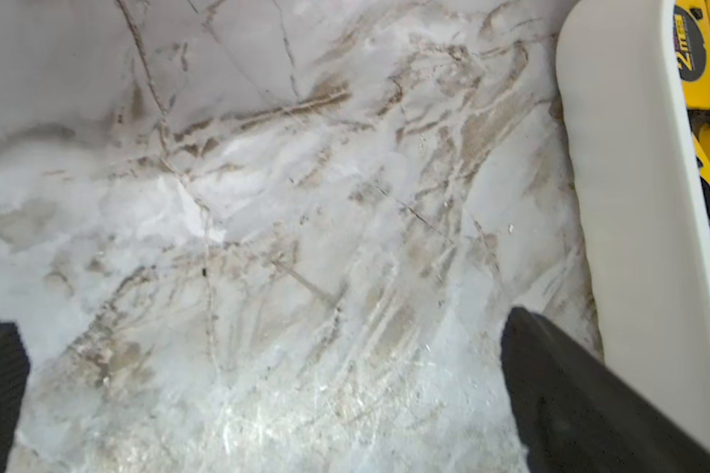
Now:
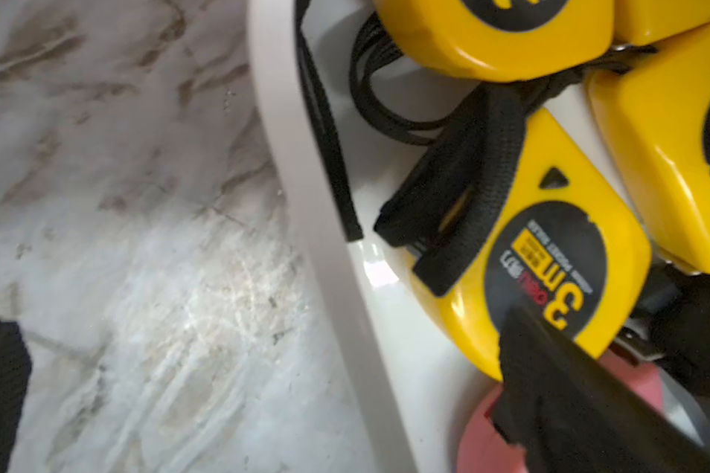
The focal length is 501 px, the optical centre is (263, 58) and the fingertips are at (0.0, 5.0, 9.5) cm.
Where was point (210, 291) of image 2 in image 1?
[404, 265]
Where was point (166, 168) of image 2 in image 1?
[386, 179]
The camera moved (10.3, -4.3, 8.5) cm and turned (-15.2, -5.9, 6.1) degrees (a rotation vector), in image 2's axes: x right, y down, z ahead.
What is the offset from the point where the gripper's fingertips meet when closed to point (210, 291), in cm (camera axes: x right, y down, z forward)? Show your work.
Match in image 1: (404, 265)
Lens distortion: small
With the camera's turn undone = (404, 265) rotated by (15.2, 5.9, -6.1) degrees = (464, 108)
Disparity in x = 464 − 210 = 254 px
Pixels from centre = 464 − 263 = 201 px
Depth = (focal length × move right − pixels from centre × move ahead) / disparity = (501 × 10.3 − 201 × 8.5) / 254 = (5160.3 − 1708.5) / 254 = 3451.8 / 254 = 13.6 cm
Right of the camera ≈ -1.4 cm
Down from the camera ≈ 5.9 cm
Offset = (right, down, depth) − fingertips = (-1.4, 5.9, 13.6) − (0.0, 5.0, 9.5) = (-1.4, 0.9, 4.1) cm
Between the fingers? no
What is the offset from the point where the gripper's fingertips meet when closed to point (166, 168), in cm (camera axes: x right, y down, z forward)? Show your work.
Match in image 1: (386, 179)
Lens distortion: small
With the camera's turn undone = (386, 179) rotated by (15.2, 5.9, -6.1) degrees = (444, 29)
Disparity in x = 444 − 166 = 278 px
Pixels from centre = 444 − 263 = 181 px
Depth = (focal length × move right − pixels from centre × move ahead) / disparity = (501 × 10.3 − 181 × 8.5) / 278 = (5160.3 − 1538.5) / 278 = 3621.8 / 278 = 13.0 cm
Right of the camera ≈ -2.5 cm
Down from the camera ≈ 2.7 cm
Offset = (right, down, depth) − fingertips = (-2.5, 2.7, 13.0) − (0.0, 5.0, 9.5) = (-2.5, -2.3, 3.5) cm
Between the fingers? no
